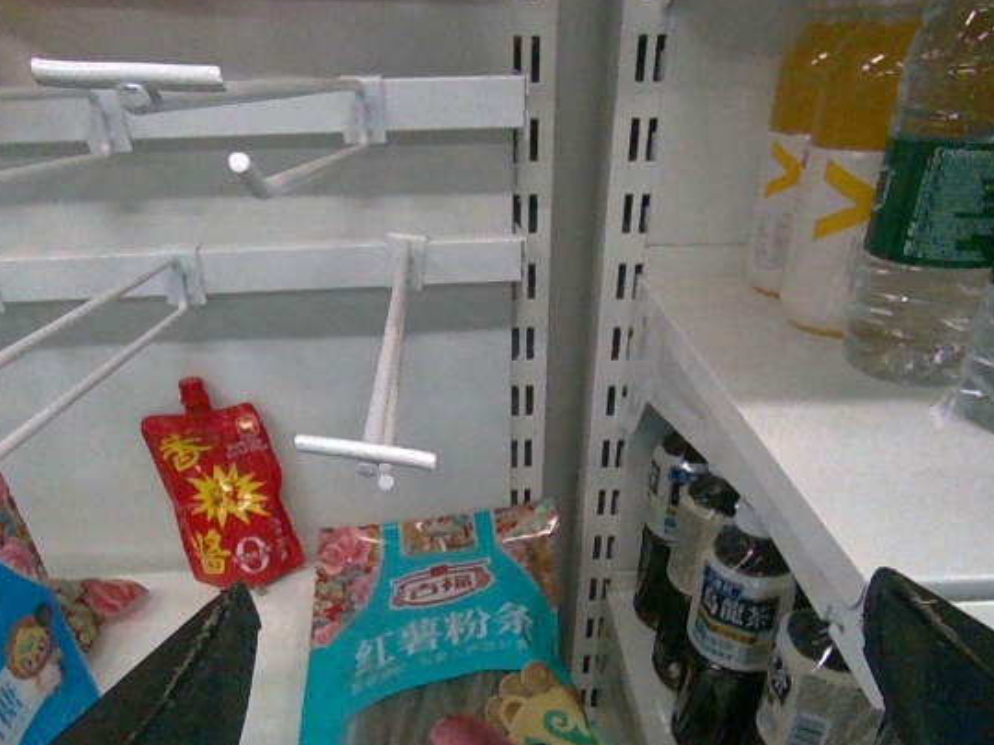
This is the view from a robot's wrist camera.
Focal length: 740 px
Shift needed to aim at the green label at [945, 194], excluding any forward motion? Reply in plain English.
Adjust 19.5 cm to the right and 0.3 cm up.

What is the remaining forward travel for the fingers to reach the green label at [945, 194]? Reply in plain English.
Around 26.1 cm forward.

